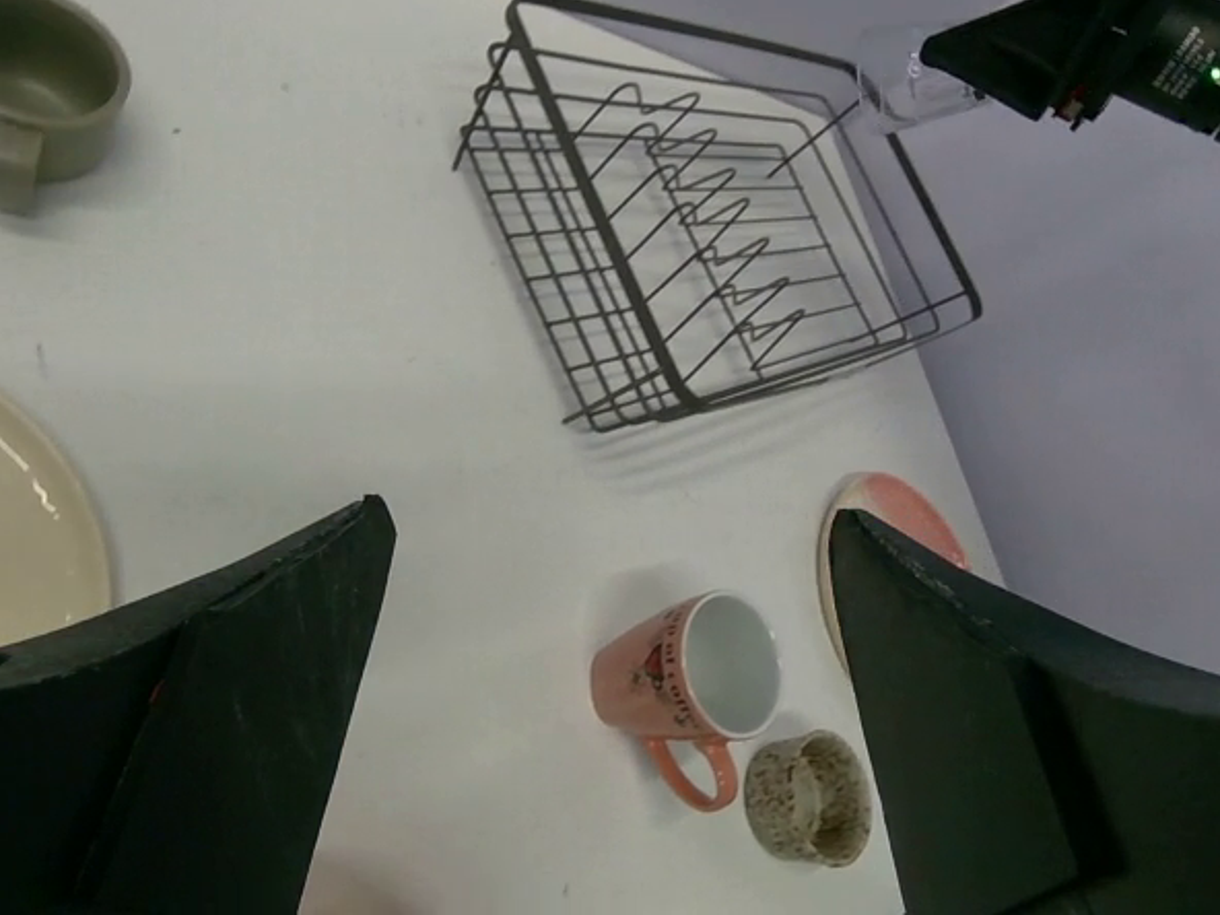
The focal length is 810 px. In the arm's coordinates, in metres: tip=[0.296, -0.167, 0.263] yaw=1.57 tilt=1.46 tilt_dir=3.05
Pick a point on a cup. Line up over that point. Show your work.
Cup: at (687, 683)
Going straight down, the gripper lands at: (226, 721)
Error right in the image ~ 0.167 m
Error up in the image ~ 0.027 m
Image right, in the arm's axes = (cos(yaw), sin(yaw)) = (cos(1.57), sin(1.57)) = (0.001, 1.000)
Image up, in the arm's axes = (-sin(yaw), cos(yaw)) = (-1.000, 0.001)
Move = error right * image right + error up * image up = 0.167 * (0.001, 1.000) + 0.027 * (-1.000, 0.001) = (-0.027, 0.167) m
Goal = tip + move = (0.296, -0.167) + (-0.027, 0.167) = (0.269, 0.000) m
Distance to move = sqrt((-0.027)**2 + 0.167**2) = 0.169 m
Already lined up (within 0.02 m)? 0.169 >= 0.02, so no
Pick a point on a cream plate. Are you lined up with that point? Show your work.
Cream plate: at (46, 553)
Going straight down, the gripper lands at: (226, 721)
Error right in the image ~ -0.079 m
Error up in the image ~ 0.047 m
Image right, in the arm's axes = (cos(yaw), sin(yaw)) = (cos(1.57), sin(1.57)) = (0.001, 1.000)
Image up, in the arm's axes = (-sin(yaw), cos(yaw)) = (-1.000, 0.001)
Move = error right * image right + error up * image up = -0.079 * (0.001, 1.000) + 0.047 * (-1.000, 0.001) = (-0.047, -0.079) m
Goal = tip + move = (0.296, -0.167) + (-0.047, -0.079) = (0.249, -0.246) m
Distance to move = sqrt((-0.047)**2 + (-0.079)**2) = 0.092 m
Lined up (within 0.02 m)? 0.092 >= 0.02, so no
